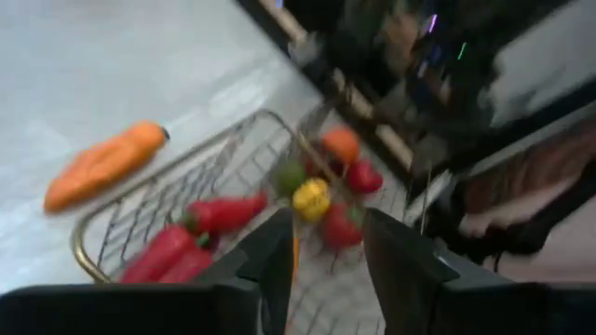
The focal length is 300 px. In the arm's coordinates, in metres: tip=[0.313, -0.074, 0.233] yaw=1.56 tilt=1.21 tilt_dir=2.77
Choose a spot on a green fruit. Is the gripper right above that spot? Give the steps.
Green fruit: pixel (292, 176)
Spot straight below the gripper: below the image
Gap right in the image ≈ 0.144 m
Gap up in the image ≈ 0.224 m
Image right, in the arm's axes = (cos(yaw), sin(yaw)) = (cos(1.56), sin(1.56)) = (0.011, 1.000)
Image up, in the arm's axes = (-sin(yaw), cos(yaw)) = (-1.000, 0.011)
Move = gap right * image right + gap up * image up = 0.144 * (0.011, 1.000) + 0.224 * (-1.000, 0.011) = (-0.222, 0.146) m
New position = tip + move = (0.313, -0.074) + (-0.222, 0.146) = (0.091, 0.072) m
Length of the move = sqrt((-0.222)^2 + 0.146^2) = 0.266 m
Lined up (within 0.02 m)? 0.266 >= 0.02, so no
